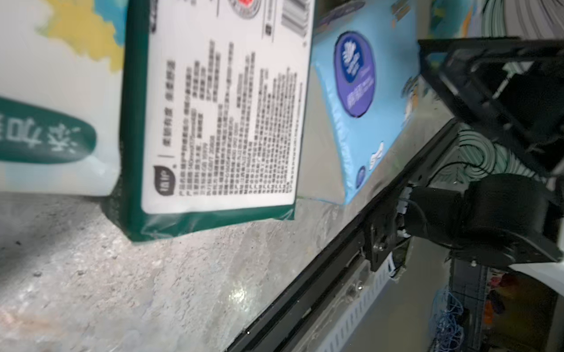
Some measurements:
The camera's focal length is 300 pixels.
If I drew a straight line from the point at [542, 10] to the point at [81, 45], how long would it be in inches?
approx. 25.8 in
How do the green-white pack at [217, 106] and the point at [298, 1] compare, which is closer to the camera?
the green-white pack at [217, 106]
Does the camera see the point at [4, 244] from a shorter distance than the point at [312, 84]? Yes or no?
yes
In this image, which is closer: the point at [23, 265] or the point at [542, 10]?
the point at [23, 265]
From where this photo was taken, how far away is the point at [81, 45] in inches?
approx. 3.0 in
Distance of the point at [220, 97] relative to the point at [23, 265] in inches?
approx. 4.1 in
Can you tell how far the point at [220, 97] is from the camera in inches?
approx. 4.4 in
